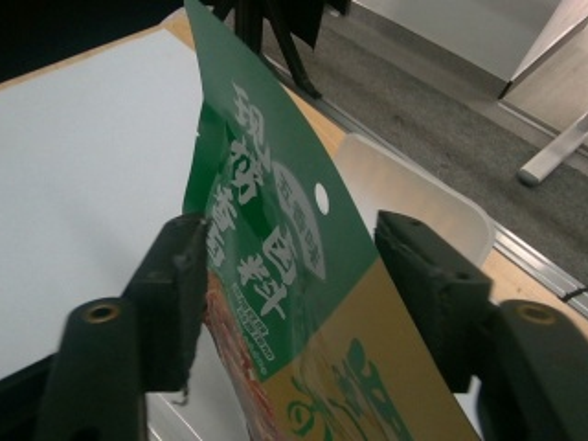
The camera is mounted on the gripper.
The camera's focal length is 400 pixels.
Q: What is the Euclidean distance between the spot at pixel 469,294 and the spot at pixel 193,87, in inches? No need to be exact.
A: My estimate is 17 inches.
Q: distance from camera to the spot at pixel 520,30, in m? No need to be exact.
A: About 1.39 meters.
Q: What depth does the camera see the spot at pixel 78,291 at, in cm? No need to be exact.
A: The spot at pixel 78,291 sits about 30 centimeters away.
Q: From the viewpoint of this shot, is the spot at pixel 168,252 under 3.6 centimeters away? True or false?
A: false
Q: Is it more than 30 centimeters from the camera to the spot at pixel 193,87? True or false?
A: true
